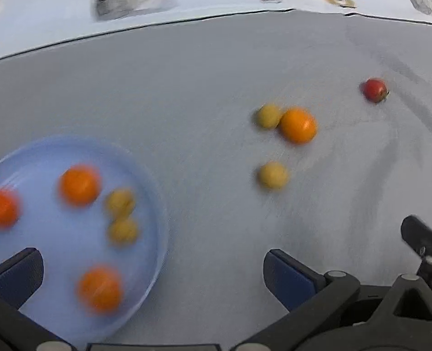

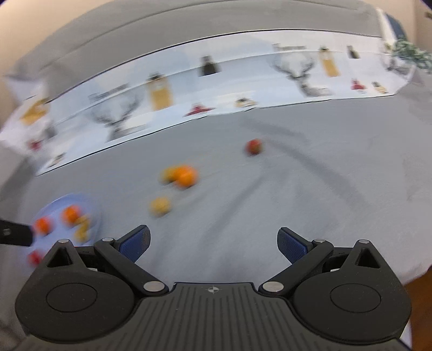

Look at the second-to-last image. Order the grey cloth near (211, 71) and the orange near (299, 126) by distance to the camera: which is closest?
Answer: orange
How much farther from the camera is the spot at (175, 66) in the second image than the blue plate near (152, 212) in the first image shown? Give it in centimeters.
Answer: 25
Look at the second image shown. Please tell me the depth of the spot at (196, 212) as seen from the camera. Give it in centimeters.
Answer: 30
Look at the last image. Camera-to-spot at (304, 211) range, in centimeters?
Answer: 26
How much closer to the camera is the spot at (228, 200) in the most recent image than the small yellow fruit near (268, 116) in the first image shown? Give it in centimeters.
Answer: 6
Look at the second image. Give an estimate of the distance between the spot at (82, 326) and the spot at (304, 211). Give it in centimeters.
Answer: 28
